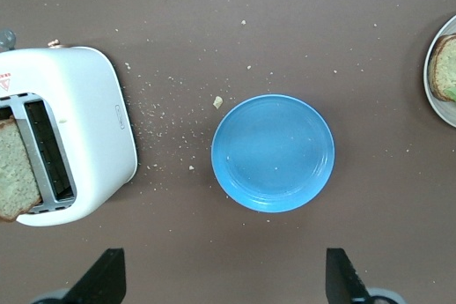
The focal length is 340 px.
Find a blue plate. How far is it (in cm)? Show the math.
Location: (272, 157)
Endpoints: (211, 153), (334, 153)
Span in pixels = 334 − 211 = 123 px
True span ≈ 19.6 cm
Distance from the camera = focal length × true span / span in pixels = 340 × 19.6 / 123 = 54.2 cm
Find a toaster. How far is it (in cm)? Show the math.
Location: (61, 92)
Endpoints: (26, 49), (82, 216)
Span in pixels = √((82 − 26)² + (216 − 49)²) = 176 px
True span ≈ 21.2 cm
Distance from the camera = focal length × true span / span in pixels = 340 × 21.2 / 176 = 41.0 cm
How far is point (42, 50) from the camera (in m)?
0.402
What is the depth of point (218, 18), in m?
0.527
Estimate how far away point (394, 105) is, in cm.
54.9
